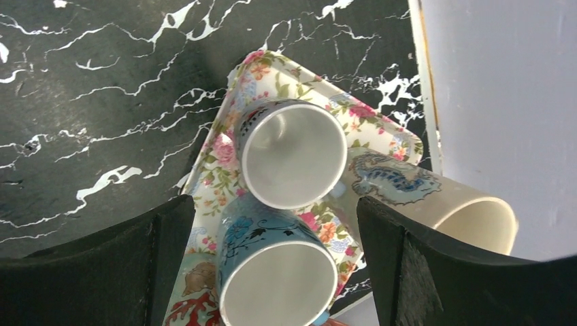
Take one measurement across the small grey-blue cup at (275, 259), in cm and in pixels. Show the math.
Real size ≈ 7.7 cm
Edges: (217, 259), (333, 259)
Size in the image = 333 - 217 = 116 px
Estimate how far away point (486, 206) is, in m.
0.188
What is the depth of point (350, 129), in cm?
28.9
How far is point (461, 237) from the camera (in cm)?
22.2
